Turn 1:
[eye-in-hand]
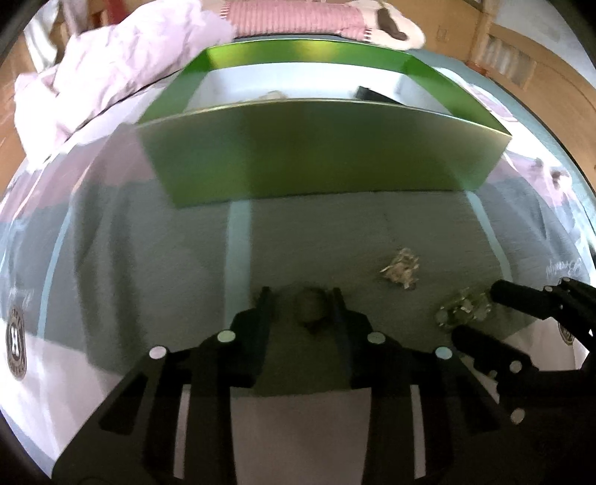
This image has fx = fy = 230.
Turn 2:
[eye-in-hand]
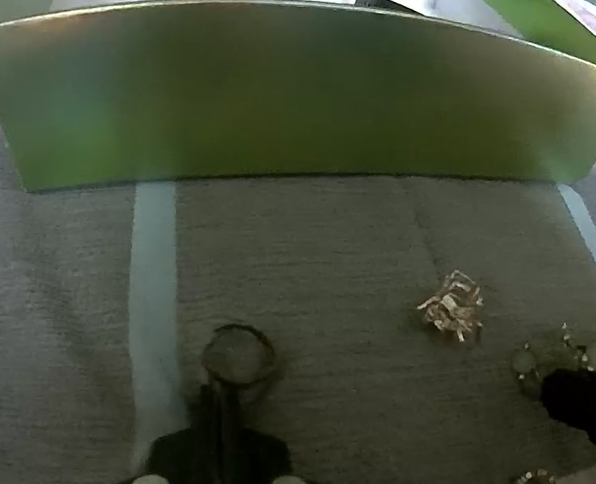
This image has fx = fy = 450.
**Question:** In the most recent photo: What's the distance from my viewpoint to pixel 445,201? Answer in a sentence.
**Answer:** It's about 18.4 centimeters away.

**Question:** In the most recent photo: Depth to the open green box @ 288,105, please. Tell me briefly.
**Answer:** Roughly 14.5 centimeters from the viewpoint.

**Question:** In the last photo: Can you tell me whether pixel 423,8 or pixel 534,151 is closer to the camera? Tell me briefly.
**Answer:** Pixel 534,151, it seems.

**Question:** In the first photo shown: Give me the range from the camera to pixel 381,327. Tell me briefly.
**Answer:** 11.3 centimeters from the camera.

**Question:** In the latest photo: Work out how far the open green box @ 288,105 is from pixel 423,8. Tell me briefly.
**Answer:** About 24.8 centimeters, straight-line.

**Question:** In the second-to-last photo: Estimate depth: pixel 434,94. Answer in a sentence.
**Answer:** I'd estimate 19.8 centimeters.

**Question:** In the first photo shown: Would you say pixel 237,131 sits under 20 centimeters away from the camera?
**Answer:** Yes.

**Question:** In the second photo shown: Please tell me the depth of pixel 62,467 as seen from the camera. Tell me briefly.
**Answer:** Depth: 9.6 centimeters.

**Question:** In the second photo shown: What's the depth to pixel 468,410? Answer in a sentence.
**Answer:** I'd say 13.0 centimeters.

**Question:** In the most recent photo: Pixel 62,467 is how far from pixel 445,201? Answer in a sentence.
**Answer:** I'd say 16.9 centimeters.

